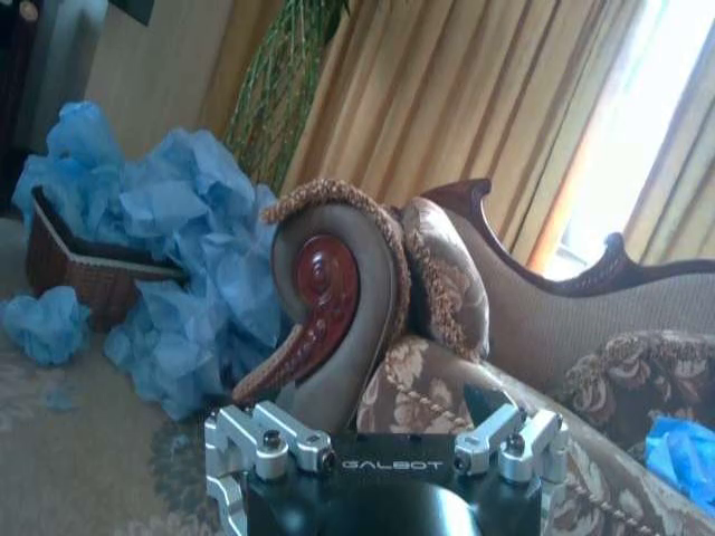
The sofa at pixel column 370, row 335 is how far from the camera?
about 0.790 metres

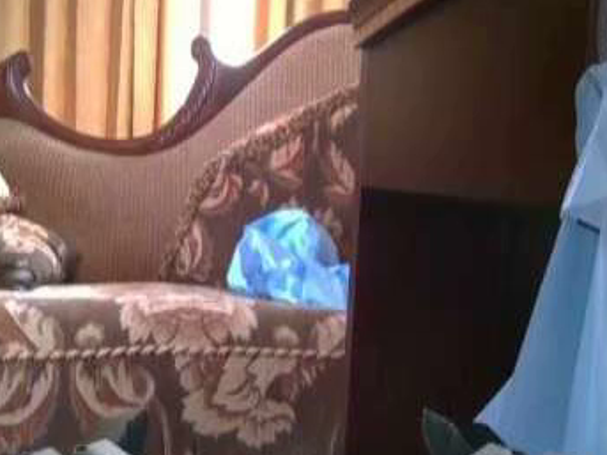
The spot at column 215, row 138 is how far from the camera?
about 1.831 metres

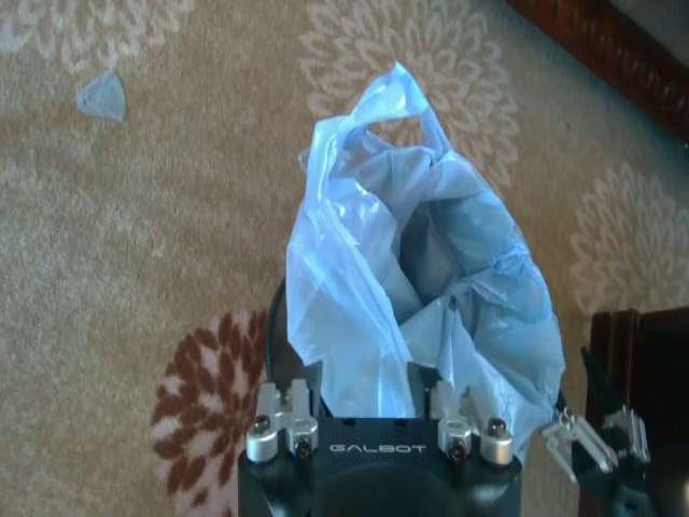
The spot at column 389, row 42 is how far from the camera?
about 0.647 metres

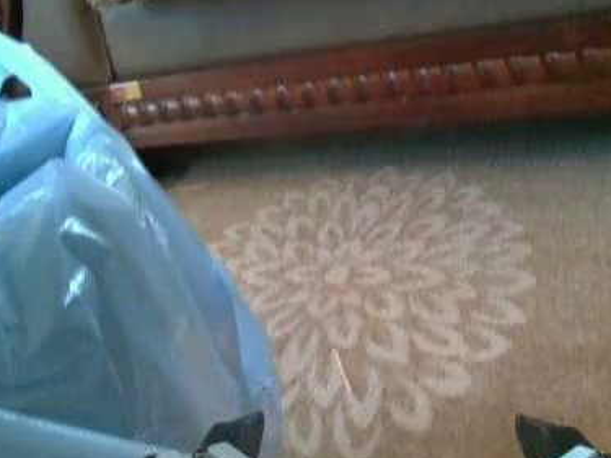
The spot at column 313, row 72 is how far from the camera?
about 0.716 metres

